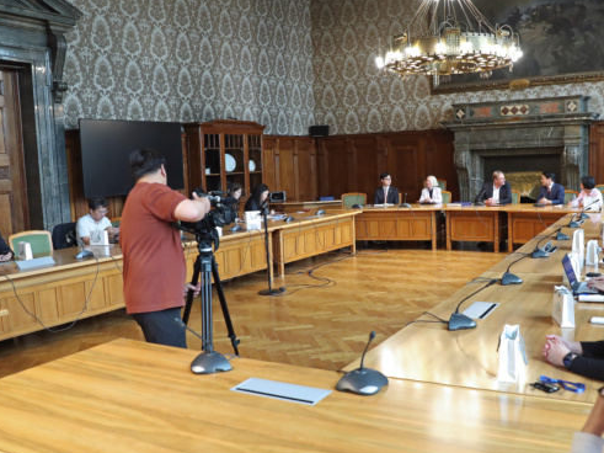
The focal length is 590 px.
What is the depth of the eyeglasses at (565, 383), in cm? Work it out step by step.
Opposite edges: (539, 380), (585, 389)
Physical size across the line of sight ≈ 16.0 cm
Size in pixels = sqrt((585 - 539)^2 + (389 - 380)^2) = 47 px
Distance from the camera = focal length * physical size / size in pixels = 590 * 16.0 / 47 = 200.9 cm
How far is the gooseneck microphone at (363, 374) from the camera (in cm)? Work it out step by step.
Opposite edges: (375, 331), (336, 389)
Physical size across the line of sight ≈ 21.8 cm
Size in pixels = sqrt((375 - 336)^2 + (389 - 331)^2) = 70 px
Distance from the camera = focal length * physical size / size in pixels = 590 * 21.8 / 70 = 183.7 cm
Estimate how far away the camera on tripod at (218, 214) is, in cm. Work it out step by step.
Opposite edges: (181, 223), (232, 222)
Physical size across the line of sight ≈ 25.9 cm
Size in pixels = sqrt((232 - 181)^2 + (223 - 222)^2) = 51 px
Distance from the camera = focal length * physical size / size in pixels = 590 * 25.9 / 51 = 299.6 cm
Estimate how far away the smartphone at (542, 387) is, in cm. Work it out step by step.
Opposite edges: (530, 383), (557, 391)
Physical size across the line of sight ≈ 9.8 cm
Size in pixels = sqrt((557 - 530)^2 + (391 - 383)^2) = 28 px
Distance from the camera = focal length * physical size / size in pixels = 590 * 9.8 / 28 = 206.5 cm
